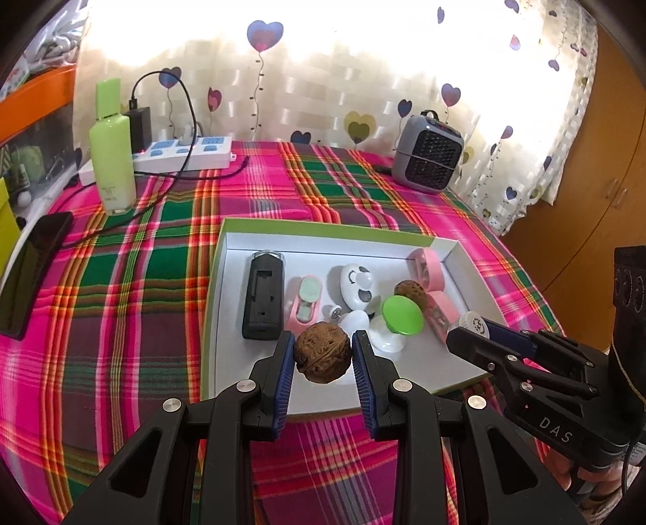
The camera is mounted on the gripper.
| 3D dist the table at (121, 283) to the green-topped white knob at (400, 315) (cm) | 22.3 |
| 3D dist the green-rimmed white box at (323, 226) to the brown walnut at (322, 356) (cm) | 12.7 |
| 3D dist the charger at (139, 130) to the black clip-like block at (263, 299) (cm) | 31.6 |
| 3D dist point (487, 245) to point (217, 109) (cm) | 53.4 |
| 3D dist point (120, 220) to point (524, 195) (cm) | 109.1 |
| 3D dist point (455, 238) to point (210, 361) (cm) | 34.4 |
